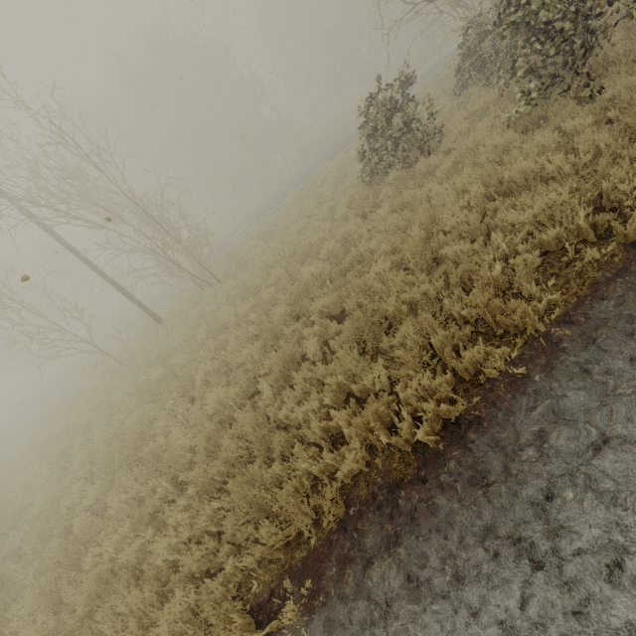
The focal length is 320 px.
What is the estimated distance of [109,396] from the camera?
1194cm

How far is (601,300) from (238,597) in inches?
211

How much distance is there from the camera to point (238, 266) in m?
13.3

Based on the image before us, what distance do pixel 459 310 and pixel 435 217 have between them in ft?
8.00

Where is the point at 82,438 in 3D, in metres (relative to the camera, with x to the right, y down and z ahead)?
(-7.44, 3.82, 10.06)

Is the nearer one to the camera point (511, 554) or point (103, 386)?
point (511, 554)

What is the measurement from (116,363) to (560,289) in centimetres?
1797

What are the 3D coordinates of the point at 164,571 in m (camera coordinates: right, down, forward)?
(-2.01, 3.33, 4.17)

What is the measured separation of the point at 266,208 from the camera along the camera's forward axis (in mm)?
21047

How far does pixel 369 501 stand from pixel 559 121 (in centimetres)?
720

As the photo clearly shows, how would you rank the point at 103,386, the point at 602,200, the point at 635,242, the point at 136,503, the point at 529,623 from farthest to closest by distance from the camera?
the point at 103,386, the point at 136,503, the point at 602,200, the point at 635,242, the point at 529,623

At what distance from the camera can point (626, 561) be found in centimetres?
226

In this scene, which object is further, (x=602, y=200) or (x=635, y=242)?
(x=602, y=200)

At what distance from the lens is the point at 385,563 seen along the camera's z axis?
3.08 m

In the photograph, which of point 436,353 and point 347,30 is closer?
point 436,353

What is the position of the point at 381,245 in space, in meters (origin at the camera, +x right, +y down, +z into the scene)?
(1.34, -1.53, 6.75)

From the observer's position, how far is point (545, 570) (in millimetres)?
2467

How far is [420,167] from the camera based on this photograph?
8.29m

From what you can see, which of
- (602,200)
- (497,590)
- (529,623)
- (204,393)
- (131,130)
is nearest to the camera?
(529,623)
